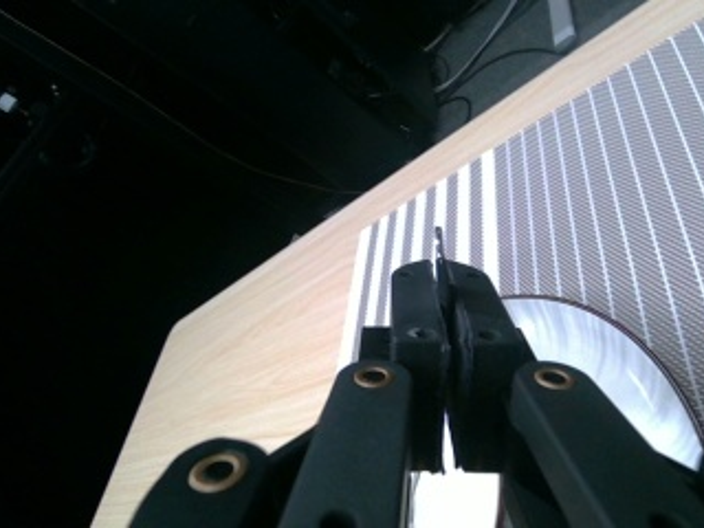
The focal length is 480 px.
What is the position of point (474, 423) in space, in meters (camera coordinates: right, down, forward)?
(0.020, 0.027, 0.078)

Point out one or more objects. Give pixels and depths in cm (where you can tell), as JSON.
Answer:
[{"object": "thin metal handle", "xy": [438, 245]}, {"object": "white plate", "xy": [606, 381]}, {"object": "striped mat", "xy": [628, 185], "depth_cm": 24.2}, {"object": "wooden table", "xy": [240, 364], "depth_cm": 52.0}]

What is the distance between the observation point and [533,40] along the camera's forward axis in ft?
5.17

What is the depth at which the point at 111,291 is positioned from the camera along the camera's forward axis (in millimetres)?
1329

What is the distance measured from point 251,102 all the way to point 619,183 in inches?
54.02

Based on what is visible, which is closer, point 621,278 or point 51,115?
point 621,278

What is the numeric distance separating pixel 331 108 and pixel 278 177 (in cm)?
29.3

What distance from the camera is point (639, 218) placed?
0.23 metres

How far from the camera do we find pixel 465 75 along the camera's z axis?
182.6 centimetres

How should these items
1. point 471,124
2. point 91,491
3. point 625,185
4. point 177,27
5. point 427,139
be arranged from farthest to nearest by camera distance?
point 427,139 → point 177,27 → point 91,491 → point 471,124 → point 625,185

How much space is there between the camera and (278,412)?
41.2 centimetres

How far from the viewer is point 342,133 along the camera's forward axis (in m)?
1.59

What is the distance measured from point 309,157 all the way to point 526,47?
2.735 ft

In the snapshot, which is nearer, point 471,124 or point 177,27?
point 471,124

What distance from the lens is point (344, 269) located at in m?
0.44

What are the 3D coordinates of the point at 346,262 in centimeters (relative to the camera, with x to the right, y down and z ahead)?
(-0.4, -0.1, 44.5)

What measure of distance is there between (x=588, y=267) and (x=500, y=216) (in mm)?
81

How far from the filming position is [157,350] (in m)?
1.36
